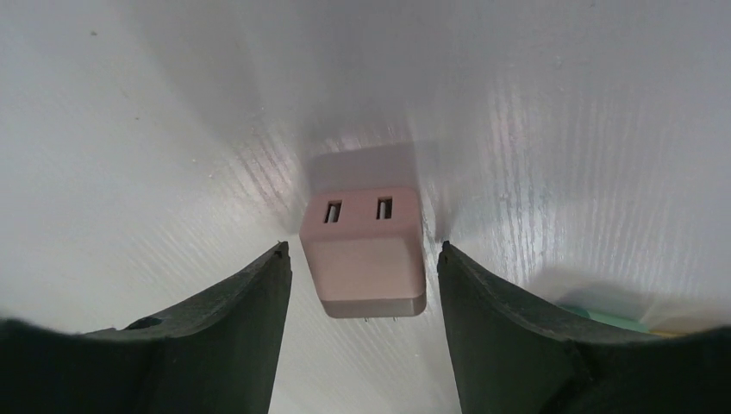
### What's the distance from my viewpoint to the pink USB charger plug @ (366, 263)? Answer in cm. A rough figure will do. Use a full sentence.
The pink USB charger plug @ (366, 263) is at a depth of 13 cm.

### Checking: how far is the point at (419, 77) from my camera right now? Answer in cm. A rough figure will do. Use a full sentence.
Seen from the camera, the point at (419, 77) lies at a depth of 11 cm.

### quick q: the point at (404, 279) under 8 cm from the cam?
No

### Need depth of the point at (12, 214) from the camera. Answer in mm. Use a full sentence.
From the viewpoint of this photo, the point at (12, 214) is 161 mm away.

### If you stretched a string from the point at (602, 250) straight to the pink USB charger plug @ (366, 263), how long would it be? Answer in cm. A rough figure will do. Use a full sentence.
The real-world distance between the point at (602, 250) and the pink USB charger plug @ (366, 263) is approximately 10 cm.

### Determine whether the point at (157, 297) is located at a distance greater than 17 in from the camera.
No

